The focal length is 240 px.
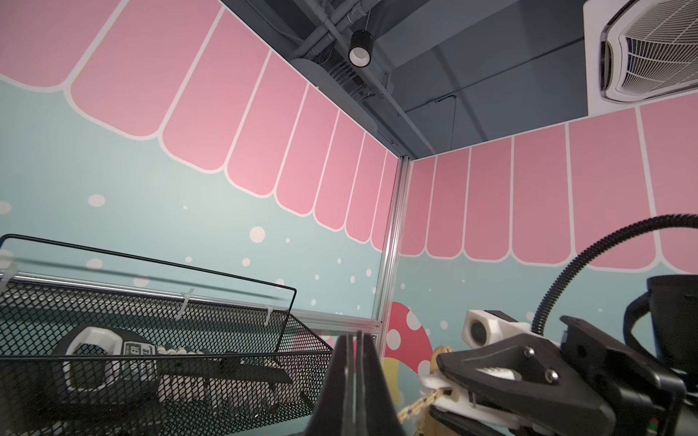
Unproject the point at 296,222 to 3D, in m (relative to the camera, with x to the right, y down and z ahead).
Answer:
(-0.127, 0.022, 0.551)

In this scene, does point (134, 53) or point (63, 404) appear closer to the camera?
point (63, 404)

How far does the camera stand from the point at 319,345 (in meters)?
0.389

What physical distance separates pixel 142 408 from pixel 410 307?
0.560 metres

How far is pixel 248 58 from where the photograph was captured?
49.7 centimetres

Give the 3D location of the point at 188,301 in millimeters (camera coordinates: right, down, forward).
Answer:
(-238, 121, 353)

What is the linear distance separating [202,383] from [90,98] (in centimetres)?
38.0

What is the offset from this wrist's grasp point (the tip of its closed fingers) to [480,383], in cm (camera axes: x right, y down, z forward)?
(7.3, 4.2, 4.4)

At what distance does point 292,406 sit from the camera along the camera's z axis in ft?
1.100

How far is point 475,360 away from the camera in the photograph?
15.7 centimetres

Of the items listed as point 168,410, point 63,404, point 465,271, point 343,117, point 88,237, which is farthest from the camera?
point 343,117

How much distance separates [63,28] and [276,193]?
34.9 centimetres

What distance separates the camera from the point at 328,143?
632 mm

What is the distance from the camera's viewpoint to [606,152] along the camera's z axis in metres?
0.483

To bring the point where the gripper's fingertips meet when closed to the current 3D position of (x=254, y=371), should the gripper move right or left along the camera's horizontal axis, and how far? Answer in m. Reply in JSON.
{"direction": "left", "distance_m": 0.137}

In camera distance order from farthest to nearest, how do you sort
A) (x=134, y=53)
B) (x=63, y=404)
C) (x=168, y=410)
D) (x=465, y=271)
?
(x=465, y=271)
(x=134, y=53)
(x=168, y=410)
(x=63, y=404)

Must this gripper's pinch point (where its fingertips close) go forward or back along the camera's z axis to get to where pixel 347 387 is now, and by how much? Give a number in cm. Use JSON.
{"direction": "back", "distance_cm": 2.7}

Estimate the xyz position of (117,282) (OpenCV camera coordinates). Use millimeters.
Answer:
(-326, 92, 338)

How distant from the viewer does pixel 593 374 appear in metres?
0.134

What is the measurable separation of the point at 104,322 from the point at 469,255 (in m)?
0.659

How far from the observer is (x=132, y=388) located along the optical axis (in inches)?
8.68

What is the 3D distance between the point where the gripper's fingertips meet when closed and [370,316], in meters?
0.642

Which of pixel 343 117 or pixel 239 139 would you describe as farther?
pixel 343 117

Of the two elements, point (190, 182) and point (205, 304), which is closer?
point (205, 304)

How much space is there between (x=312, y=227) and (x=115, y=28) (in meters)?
0.443

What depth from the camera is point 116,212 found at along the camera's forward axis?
34.3 cm

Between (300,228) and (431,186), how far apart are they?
416mm
